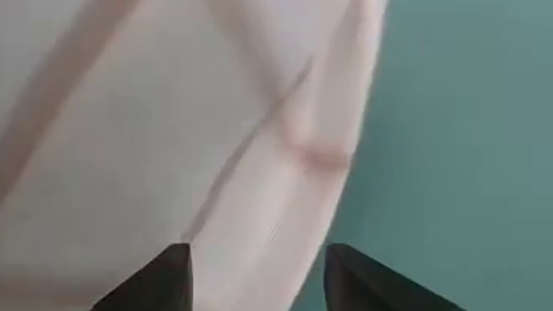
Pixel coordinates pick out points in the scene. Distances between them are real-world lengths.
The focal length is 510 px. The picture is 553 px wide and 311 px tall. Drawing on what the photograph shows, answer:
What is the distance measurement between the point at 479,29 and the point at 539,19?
0.018m

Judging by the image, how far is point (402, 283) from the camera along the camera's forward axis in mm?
87

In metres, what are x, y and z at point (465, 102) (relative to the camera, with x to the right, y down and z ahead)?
(0.061, -0.017, 0.175)

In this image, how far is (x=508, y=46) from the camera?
7.16 inches

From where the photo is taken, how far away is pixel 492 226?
0.507 feet

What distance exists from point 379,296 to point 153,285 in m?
0.036

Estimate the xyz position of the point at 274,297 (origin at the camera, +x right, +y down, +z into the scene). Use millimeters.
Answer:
(-1, 44, 156)

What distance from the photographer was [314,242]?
16.3 cm

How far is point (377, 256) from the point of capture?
0.519 ft

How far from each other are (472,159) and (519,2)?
0.063 m

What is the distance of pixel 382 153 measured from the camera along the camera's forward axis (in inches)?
6.85

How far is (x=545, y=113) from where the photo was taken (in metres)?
0.168

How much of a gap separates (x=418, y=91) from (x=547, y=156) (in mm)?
44

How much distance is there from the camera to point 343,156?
17.2cm

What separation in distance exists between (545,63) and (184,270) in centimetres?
14.2

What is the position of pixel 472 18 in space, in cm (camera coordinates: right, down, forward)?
(6.7, -4.8, 19.0)

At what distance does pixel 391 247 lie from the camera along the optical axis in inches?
6.23

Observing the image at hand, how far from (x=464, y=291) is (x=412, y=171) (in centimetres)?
4.0
